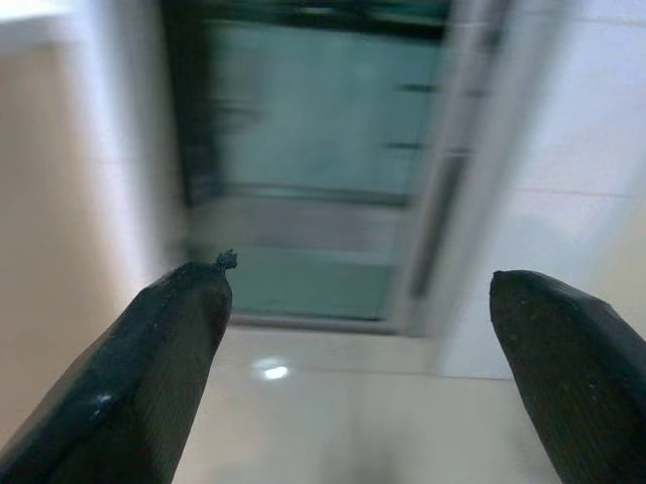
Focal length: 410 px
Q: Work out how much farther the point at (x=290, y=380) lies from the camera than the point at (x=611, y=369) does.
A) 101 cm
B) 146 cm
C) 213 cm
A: A
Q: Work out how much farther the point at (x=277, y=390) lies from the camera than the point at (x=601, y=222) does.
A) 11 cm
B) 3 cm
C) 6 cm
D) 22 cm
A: D
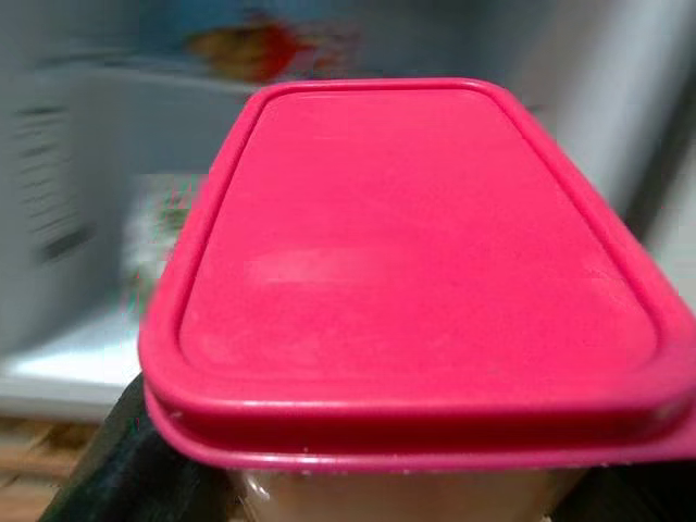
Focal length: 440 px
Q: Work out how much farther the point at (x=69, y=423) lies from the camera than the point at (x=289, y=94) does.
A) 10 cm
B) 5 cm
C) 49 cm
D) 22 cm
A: D
